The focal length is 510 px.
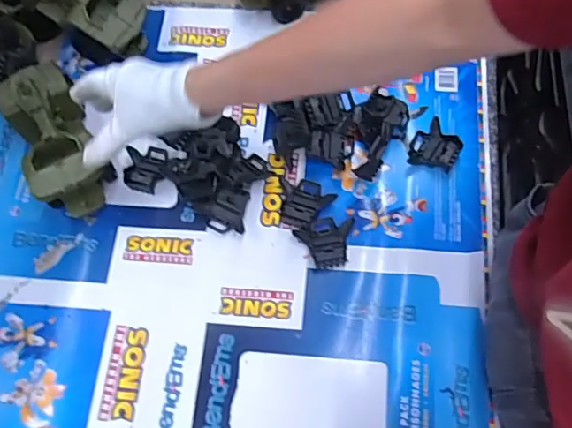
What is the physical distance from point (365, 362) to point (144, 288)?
0.254 meters

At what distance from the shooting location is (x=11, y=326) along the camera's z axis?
1.869 ft

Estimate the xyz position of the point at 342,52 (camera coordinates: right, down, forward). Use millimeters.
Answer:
(42, -120, 385)

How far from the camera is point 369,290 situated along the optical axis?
552 mm

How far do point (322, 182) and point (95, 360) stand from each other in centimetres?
31.5

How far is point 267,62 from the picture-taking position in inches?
15.89

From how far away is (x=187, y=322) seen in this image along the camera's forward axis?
556mm

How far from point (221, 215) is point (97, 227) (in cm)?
14.5

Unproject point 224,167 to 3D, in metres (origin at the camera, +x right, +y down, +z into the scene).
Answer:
(-0.067, -0.052, 0.575)

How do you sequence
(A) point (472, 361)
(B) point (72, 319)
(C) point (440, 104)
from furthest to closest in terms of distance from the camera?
(C) point (440, 104), (B) point (72, 319), (A) point (472, 361)

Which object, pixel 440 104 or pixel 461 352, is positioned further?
pixel 440 104

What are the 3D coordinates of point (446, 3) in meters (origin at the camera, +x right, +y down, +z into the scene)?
(0.108, -0.141, 0.344)

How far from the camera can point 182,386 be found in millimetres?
533

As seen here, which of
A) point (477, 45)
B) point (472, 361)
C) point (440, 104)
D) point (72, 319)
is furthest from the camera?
point (440, 104)

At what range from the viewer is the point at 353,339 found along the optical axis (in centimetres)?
53.6

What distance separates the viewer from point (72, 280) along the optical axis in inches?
22.99

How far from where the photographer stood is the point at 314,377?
20.70 inches

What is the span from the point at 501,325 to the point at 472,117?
305 mm

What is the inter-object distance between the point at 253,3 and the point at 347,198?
0.925 feet

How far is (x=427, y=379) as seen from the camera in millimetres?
514

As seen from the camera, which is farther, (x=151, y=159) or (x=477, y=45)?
(x=151, y=159)

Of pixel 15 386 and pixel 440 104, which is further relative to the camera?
pixel 440 104

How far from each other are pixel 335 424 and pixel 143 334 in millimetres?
224
